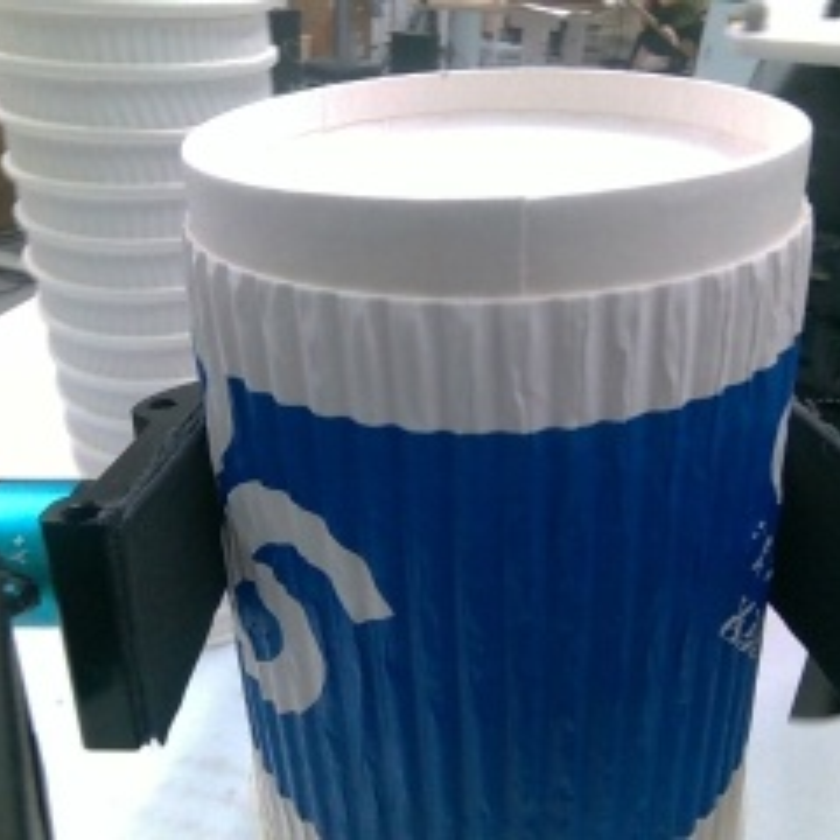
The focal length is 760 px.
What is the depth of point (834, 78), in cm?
14.6
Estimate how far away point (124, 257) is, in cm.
21.0
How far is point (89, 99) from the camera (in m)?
0.189
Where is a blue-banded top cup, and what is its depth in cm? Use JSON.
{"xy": [498, 246], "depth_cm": 5.7}
